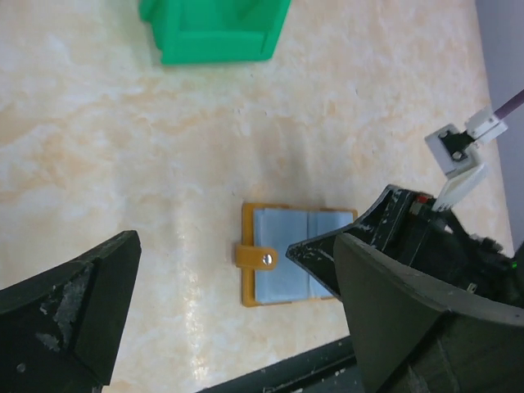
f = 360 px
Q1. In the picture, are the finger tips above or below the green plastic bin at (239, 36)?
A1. In the picture, the finger tips are below the green plastic bin at (239, 36).

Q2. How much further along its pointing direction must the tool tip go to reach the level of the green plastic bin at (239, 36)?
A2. 24.4 cm or so.

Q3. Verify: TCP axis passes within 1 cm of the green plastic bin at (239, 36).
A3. no

